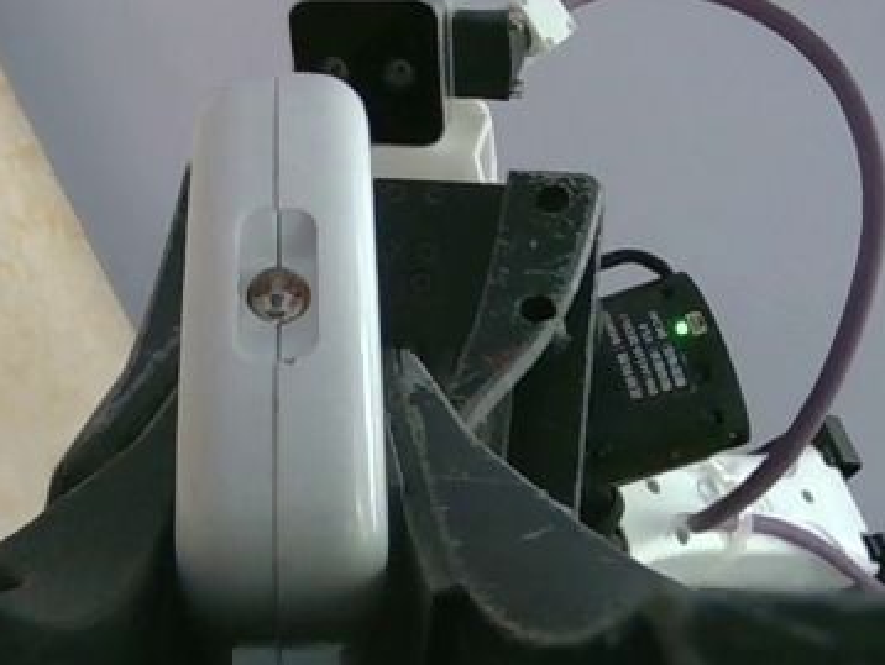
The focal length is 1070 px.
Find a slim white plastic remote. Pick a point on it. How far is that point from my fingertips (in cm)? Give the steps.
Where the fingertips would meet: pixel (309, 374), depth ≈ 14.9 cm
Slim white plastic remote: pixel (280, 421), depth ≈ 9.2 cm
Ahead = object depth − fingertip depth = 9.2 − 14.9 = -5.7 cm
Right of the fingertips ≈ -0.2 cm
Down from the fingertips ≈ -0.3 cm
Straight-line distance = √(ahead² + right² + down²) = √((-5.7)² + (-0.2)² + (-0.3)²) = 5.7 cm
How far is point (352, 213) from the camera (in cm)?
10.0
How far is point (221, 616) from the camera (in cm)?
9.0
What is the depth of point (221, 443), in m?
0.092
